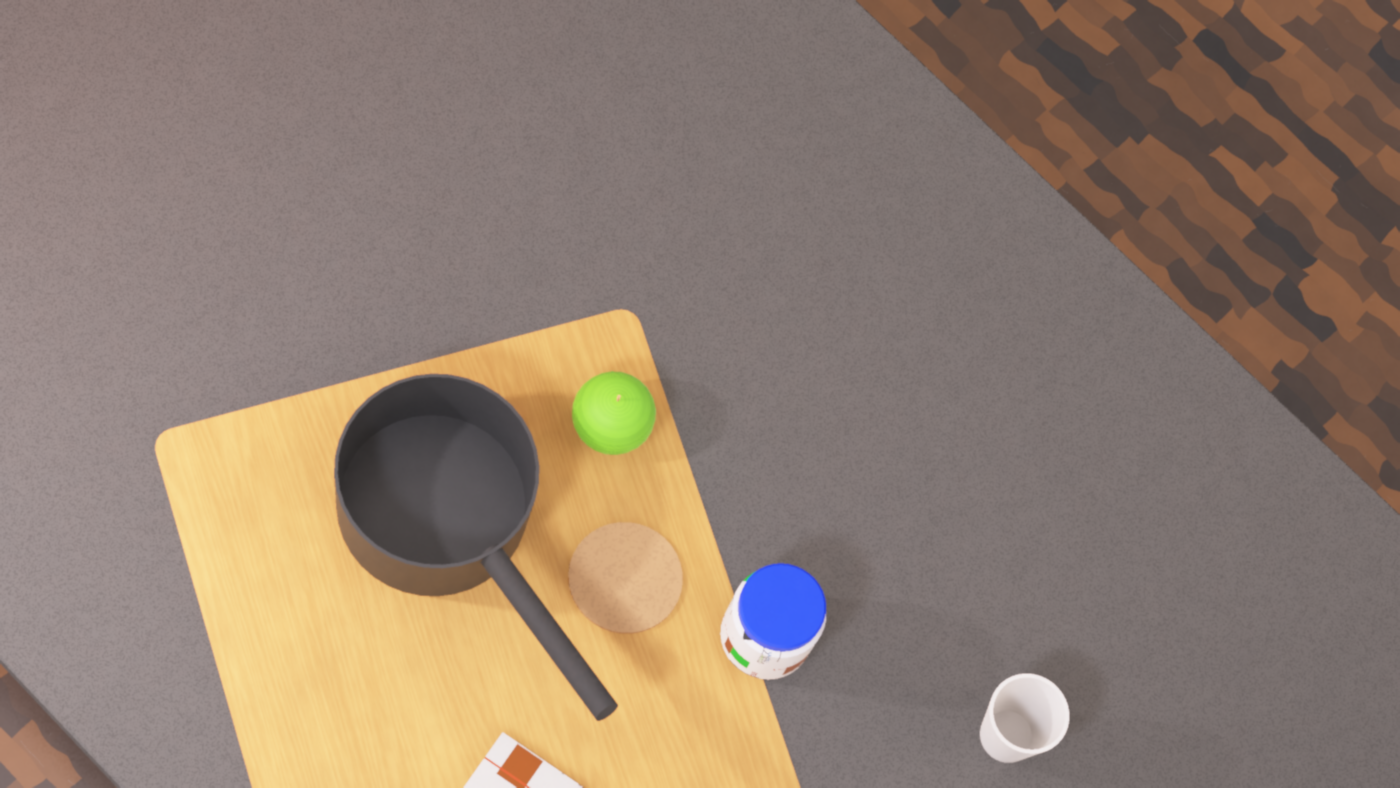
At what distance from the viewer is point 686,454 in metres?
2.526

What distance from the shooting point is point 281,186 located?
8.408 feet

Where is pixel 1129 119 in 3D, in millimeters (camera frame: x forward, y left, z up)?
(3479, -518, 331)

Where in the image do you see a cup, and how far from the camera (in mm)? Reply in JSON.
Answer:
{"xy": [1024, 718], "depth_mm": 2480}

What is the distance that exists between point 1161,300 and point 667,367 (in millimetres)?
462

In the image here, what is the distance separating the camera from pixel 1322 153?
349.7 centimetres

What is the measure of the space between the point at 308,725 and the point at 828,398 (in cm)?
54.1

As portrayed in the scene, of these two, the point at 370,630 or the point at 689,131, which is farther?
the point at 689,131

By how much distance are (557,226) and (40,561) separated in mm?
540

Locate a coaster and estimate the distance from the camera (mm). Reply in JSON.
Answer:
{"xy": [625, 577], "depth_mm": 2476}

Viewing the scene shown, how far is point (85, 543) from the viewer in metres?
2.431

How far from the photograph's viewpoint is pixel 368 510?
2.467 meters

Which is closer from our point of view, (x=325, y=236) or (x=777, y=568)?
(x=777, y=568)

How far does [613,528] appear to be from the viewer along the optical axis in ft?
8.169

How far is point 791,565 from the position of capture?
2.400m

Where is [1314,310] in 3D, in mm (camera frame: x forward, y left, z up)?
(3425, -729, 99)

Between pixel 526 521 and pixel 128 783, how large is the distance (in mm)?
390

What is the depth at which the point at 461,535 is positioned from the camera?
247.0 cm

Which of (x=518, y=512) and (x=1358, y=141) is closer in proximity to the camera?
(x=518, y=512)
